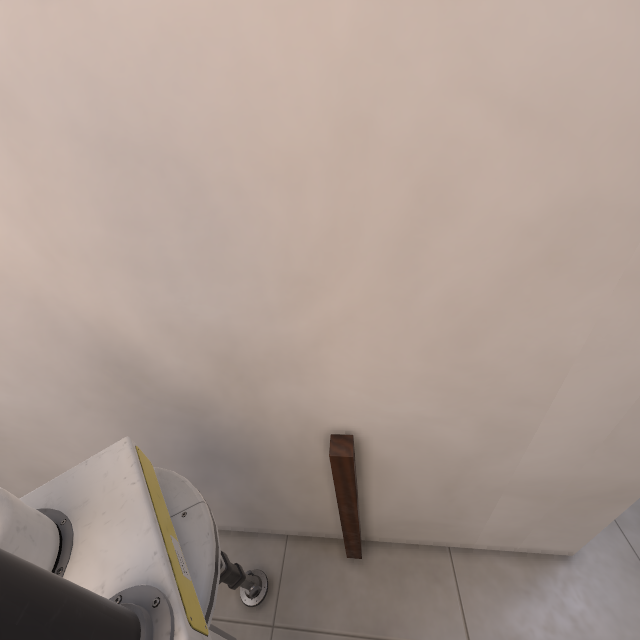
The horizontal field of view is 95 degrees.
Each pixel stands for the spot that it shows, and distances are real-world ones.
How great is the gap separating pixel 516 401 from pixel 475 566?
32.09 inches

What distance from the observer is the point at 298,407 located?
65.5cm

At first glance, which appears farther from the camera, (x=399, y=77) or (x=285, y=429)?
(x=285, y=429)

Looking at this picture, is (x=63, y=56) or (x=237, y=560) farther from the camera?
(x=237, y=560)

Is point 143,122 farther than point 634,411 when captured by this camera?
No

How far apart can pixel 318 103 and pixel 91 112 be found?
0.28 meters

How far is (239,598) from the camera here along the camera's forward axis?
99.8 centimetres

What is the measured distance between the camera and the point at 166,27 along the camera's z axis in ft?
0.99

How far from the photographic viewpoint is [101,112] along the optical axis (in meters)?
0.35

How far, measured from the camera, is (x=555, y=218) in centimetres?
37.3

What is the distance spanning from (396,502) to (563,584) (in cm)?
63.0

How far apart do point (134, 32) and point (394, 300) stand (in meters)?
0.45

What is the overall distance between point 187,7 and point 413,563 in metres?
1.45

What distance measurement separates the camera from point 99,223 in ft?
1.44

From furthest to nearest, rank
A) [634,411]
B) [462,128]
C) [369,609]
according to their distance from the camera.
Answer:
[369,609], [634,411], [462,128]

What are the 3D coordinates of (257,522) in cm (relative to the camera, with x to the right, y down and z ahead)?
(-23.4, 75.9, 108.9)

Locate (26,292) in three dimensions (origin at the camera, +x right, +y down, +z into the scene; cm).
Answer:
(-53.8, -5.0, 53.3)

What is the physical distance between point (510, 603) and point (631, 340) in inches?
38.38

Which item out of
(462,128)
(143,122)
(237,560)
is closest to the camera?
(462,128)

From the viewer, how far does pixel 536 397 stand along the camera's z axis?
1.853 feet

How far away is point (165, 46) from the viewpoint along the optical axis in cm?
31.1

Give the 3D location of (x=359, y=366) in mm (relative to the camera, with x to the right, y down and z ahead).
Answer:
(76, 90, 562)

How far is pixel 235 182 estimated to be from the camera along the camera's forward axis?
0.39 meters
